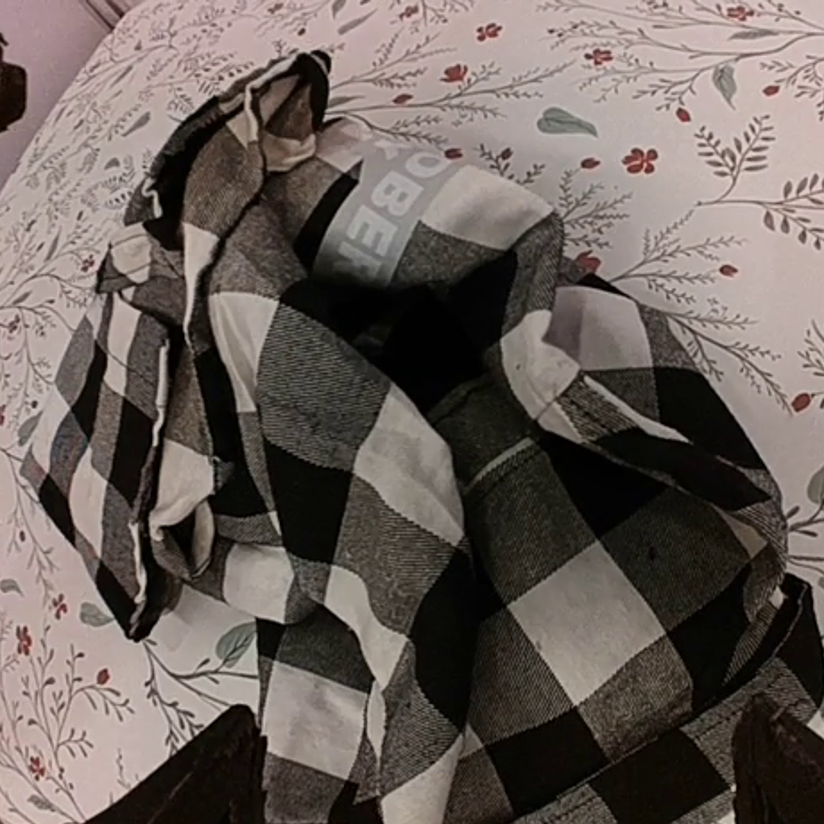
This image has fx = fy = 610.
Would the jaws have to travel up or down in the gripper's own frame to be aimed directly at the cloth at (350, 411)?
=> up
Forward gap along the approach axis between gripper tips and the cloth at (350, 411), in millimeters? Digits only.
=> 88
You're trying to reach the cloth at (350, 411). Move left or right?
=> left
